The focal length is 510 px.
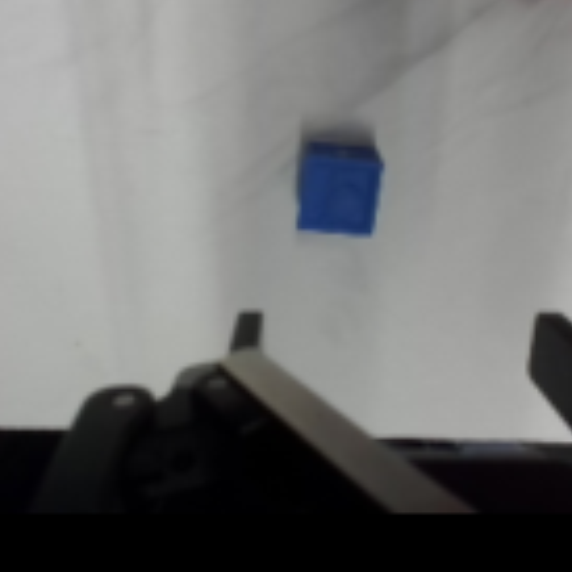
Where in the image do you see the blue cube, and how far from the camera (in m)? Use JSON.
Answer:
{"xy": [340, 185], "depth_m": 0.356}

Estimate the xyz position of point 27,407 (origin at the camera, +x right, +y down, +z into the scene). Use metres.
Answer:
(-0.260, 0.121, 0.522)

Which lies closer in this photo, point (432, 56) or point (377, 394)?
point (432, 56)

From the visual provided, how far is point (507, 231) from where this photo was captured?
1.355ft

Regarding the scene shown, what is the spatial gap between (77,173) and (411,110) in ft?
0.897

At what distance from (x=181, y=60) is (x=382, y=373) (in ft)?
1.057

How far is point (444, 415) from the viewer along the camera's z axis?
0.494 meters

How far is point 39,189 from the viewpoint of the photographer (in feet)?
1.388

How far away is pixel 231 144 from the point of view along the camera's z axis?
1.303 ft

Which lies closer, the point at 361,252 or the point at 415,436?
the point at 361,252

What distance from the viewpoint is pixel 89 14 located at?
0.363 meters

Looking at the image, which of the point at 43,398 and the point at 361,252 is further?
the point at 43,398

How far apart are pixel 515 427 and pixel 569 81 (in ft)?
1.049

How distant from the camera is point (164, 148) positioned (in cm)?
40.2

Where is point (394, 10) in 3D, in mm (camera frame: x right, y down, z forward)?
(78, -198, 349)

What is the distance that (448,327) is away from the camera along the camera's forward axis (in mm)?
454

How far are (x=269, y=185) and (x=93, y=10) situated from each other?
0.181 m

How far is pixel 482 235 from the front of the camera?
41.6 centimetres
